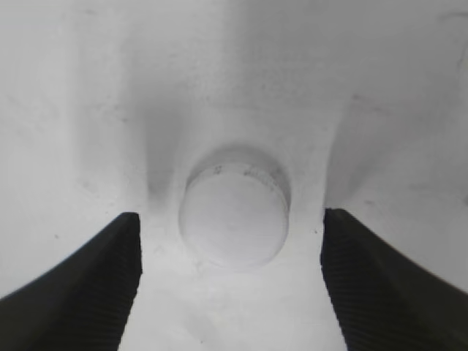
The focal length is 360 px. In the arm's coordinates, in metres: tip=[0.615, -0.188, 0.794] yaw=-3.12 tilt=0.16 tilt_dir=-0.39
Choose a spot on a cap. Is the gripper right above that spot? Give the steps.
Cap: at (234, 214)
Going straight down, the gripper lands at: (234, 226)
Gap right in the picture: about 0.000 m
Gap up in the picture: about 0.004 m
Picture right, in the arm's axes = (cos(yaw), sin(yaw)) = (cos(-3.12), sin(-3.12)) = (-1.000, -0.022)
Picture up, in the arm's axes = (-sin(yaw), cos(yaw)) = (0.022, -1.000)
Move = gap right * picture right + gap up * picture up = 0.000 * (-1.000, -0.022) + 0.004 * (0.022, -1.000) = (0.000, -0.004) m
Target = tip + move = (0.615, -0.188) + (0.000, -0.004) = (0.615, -0.192) m
Length of the move = sqrt(0.000^2 + (-0.004)^2) = 0.004 m
Lined up (within 0.02 m)? 0.004 < 0.02, so yes
